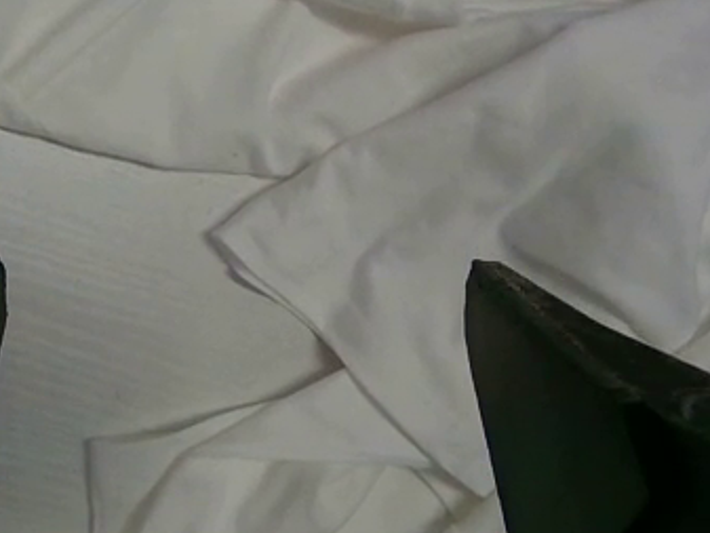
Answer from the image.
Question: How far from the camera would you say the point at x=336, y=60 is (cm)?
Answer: Its depth is about 32.1 cm.

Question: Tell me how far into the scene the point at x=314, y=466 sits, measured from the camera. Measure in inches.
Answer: It's 14.0 in away.

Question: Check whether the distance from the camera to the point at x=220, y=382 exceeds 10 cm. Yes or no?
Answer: yes

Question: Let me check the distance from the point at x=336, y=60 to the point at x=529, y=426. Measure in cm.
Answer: Approximately 22.9 cm.

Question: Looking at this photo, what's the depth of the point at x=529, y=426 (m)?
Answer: I'd say 0.118 m.

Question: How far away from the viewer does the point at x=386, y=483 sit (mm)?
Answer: 384 mm or so.

